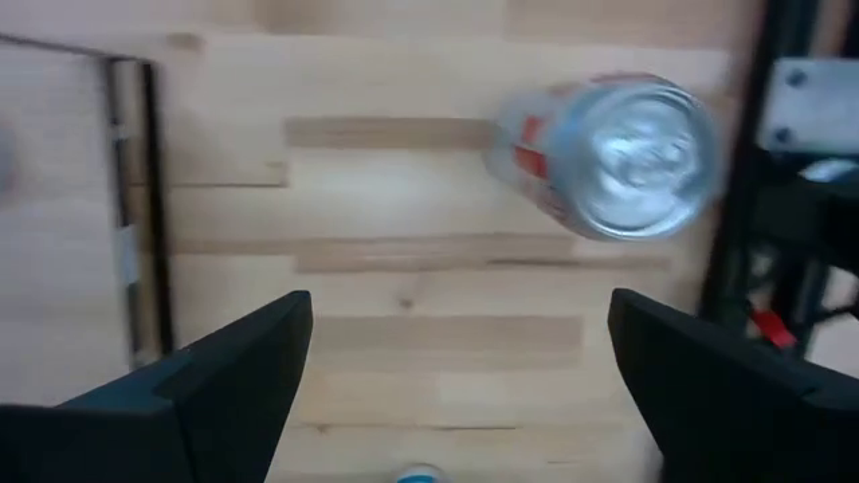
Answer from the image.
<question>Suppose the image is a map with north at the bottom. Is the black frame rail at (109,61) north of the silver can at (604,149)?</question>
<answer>no</answer>
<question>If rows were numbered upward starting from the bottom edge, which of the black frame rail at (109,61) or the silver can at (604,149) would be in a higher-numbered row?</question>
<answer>the black frame rail</answer>
